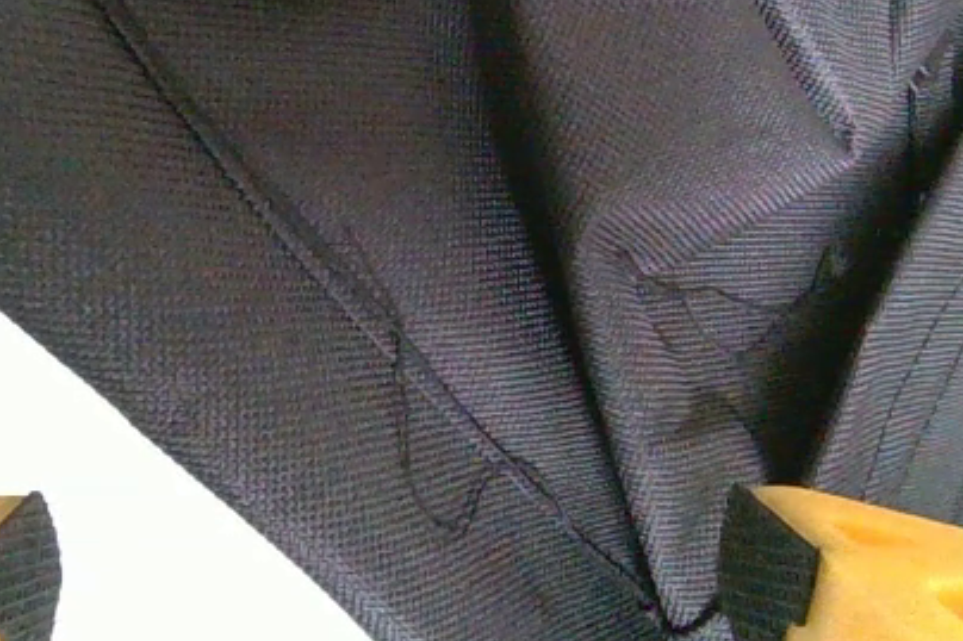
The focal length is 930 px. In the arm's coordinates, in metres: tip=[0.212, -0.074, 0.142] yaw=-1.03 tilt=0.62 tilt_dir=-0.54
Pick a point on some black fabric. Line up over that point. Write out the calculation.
Black fabric: pixel (518, 72)
Going straight down, the gripper lands at: (301, 457)
Offset right in the picture ≈ 0.033 m
Offset up in the picture ≈ 0.045 m
Picture right, in the arm's axes = (cos(yaw), sin(yaw)) = (cos(-1.03), sin(-1.03)) = (0.515, -0.857)
Picture up, in the arm's axes = (-sin(yaw), cos(yaw)) = (0.857, 0.515)
Move = offset right * picture right + offset up * picture up = 0.033 * (0.515, -0.857) + 0.045 * (0.857, 0.515) = (0.056, -0.005) m
Target = tip + move = (0.212, -0.074) + (0.056, -0.005) = (0.268, -0.079) m
Distance to move = sqrt(0.056^2 + (-0.005)^2) = 0.056 m
Lined up before the move (within 0.02 m)? 0.056 >= 0.02, so no
